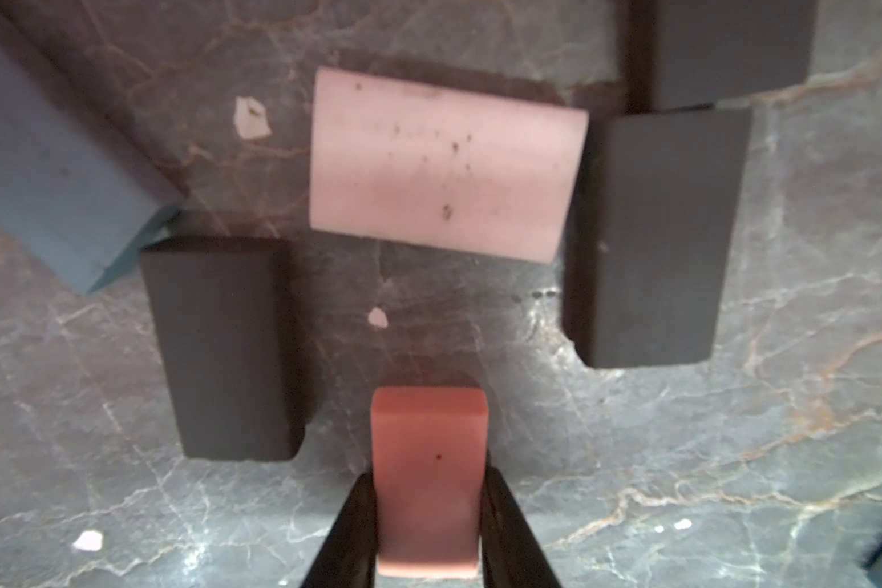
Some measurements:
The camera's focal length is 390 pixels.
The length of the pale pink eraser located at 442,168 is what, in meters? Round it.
0.04 meters.
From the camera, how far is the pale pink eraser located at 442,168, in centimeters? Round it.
6 centimeters.
